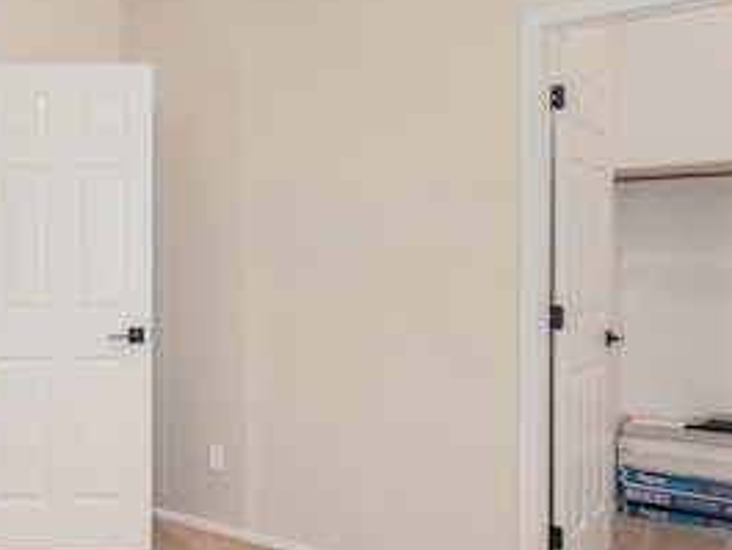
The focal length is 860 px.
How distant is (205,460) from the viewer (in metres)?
4.06

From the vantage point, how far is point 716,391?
4879 millimetres

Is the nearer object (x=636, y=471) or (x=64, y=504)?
(x=64, y=504)

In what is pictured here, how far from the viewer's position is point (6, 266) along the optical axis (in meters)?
3.58

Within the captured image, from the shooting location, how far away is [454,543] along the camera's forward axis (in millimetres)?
3440

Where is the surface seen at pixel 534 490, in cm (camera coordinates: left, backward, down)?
(-59, -329, 78)

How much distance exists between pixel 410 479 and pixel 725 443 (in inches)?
68.0

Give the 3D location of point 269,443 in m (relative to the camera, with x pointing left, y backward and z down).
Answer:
(0.45, -3.88, 0.76)

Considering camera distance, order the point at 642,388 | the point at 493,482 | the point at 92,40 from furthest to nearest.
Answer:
the point at 642,388, the point at 92,40, the point at 493,482

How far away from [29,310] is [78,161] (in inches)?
27.4

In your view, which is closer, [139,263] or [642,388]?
[139,263]

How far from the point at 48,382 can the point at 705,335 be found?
11.1 feet

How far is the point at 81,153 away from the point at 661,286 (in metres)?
3.17

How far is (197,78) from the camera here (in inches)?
160

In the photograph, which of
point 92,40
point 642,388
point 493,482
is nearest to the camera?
point 493,482

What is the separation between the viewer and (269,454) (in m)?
3.88

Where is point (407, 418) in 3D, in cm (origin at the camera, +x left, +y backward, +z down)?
(-15, -354, 58)

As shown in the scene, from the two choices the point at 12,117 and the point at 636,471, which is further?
the point at 636,471

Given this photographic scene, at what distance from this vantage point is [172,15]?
4145 mm

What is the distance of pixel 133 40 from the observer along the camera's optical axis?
4.29 metres

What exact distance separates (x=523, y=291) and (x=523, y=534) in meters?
0.89

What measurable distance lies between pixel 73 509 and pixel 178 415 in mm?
703

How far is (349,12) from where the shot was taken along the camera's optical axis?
12.0 feet
